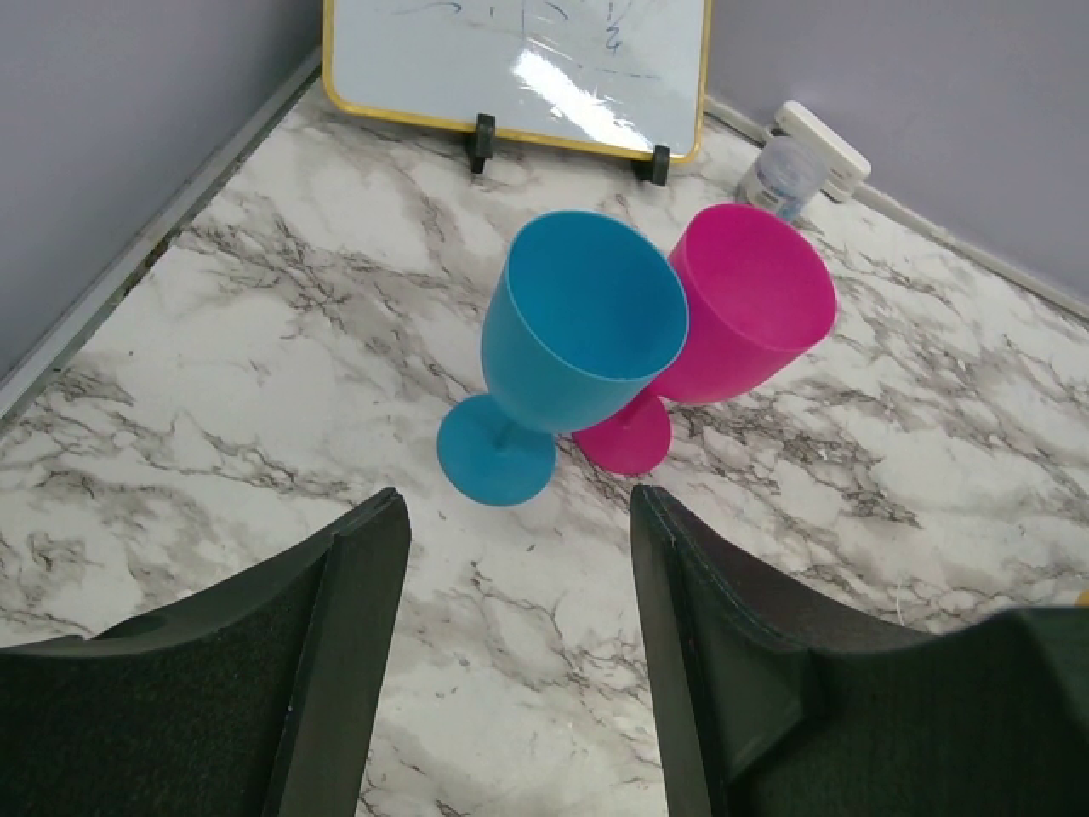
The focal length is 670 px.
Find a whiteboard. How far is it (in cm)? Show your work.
Pixel: (587, 75)
Endpoints: (324, 80), (703, 80)
Size in the image = 703 - 324 = 379 px
Real size ≈ 29.7 cm
Depth = focal length × real size / size in the image = 670 × 29.7 / 379 = 52.5 cm
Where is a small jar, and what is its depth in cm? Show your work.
Pixel: (788, 171)
Endpoints: (756, 160), (810, 196)
Size in the image = √((810 - 756)² + (196 - 160)²) = 65 px
Real size ≈ 5.4 cm
Depth = focal length × real size / size in the image = 670 × 5.4 / 65 = 55.7 cm
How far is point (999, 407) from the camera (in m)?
0.580
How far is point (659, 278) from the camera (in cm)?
29.9
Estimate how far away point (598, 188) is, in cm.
54.1
